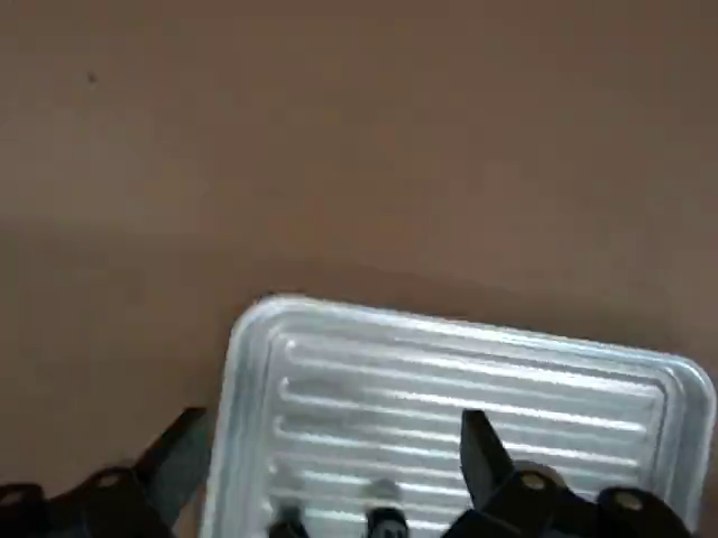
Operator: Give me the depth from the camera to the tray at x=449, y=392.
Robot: Around 234mm.
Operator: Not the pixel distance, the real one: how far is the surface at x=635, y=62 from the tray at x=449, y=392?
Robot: My estimate is 209mm.
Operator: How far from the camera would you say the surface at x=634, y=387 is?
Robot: About 241mm.
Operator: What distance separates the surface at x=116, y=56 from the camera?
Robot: Approximately 221mm.
